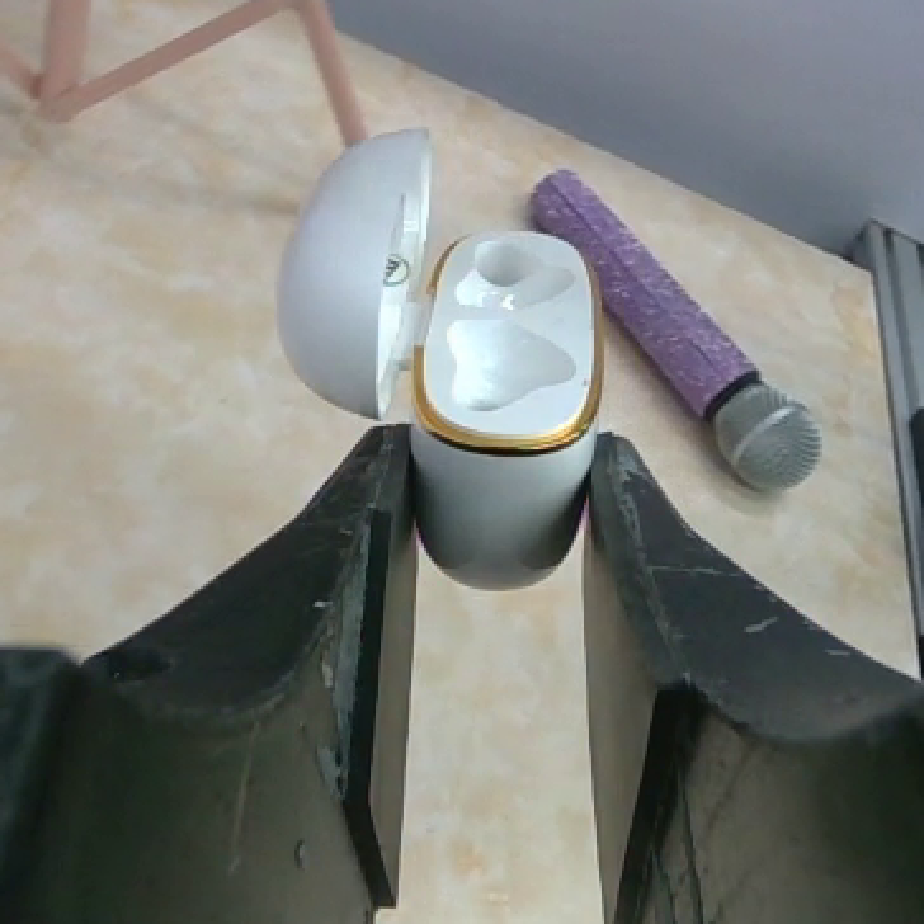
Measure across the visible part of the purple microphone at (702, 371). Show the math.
True span ≈ 23.6 cm
Edges: (533, 196), (805, 477)
Span in the image = √((805 − 533)² + (477 − 196)²) = 391 px
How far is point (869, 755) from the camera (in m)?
0.040
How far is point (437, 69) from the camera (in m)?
0.844
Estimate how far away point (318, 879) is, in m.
0.071
